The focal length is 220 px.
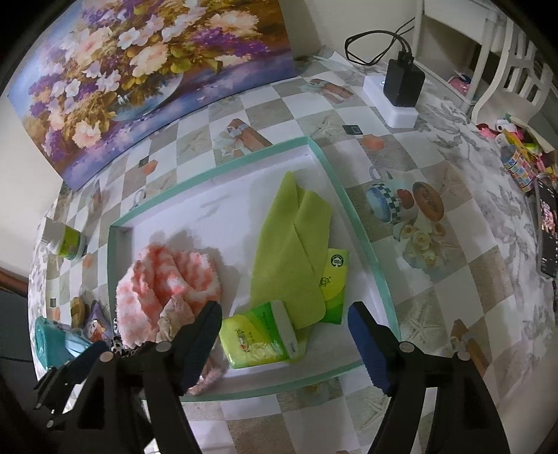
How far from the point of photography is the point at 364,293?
0.183 m

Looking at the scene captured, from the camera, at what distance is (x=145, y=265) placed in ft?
0.591

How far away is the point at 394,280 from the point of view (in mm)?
185

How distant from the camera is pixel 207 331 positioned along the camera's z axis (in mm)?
90

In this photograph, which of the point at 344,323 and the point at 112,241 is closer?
the point at 344,323

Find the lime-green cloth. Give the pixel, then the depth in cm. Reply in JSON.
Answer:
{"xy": [293, 251], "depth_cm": 17.9}

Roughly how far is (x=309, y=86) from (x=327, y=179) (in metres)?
0.215

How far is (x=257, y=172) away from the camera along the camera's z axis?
23.9 cm

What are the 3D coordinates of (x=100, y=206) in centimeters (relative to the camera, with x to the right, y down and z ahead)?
(-34.0, -7.3, 28.8)

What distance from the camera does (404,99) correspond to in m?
0.205

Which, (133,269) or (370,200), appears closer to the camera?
(133,269)

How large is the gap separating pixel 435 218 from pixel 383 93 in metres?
0.198

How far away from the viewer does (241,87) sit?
0.308m

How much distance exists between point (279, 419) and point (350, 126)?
35.3cm

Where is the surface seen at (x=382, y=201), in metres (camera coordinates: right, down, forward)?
(0.108, -0.049, 0.211)

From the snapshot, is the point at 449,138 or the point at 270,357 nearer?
the point at 270,357

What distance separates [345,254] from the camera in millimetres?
174

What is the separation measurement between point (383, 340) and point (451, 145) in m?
0.323
